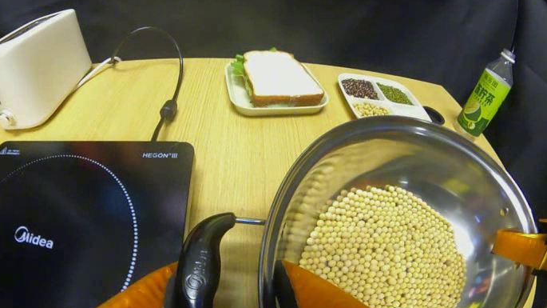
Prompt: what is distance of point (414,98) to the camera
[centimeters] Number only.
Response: 40.4

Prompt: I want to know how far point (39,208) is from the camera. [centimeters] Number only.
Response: 14.2

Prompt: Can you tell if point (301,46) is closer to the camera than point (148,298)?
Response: no

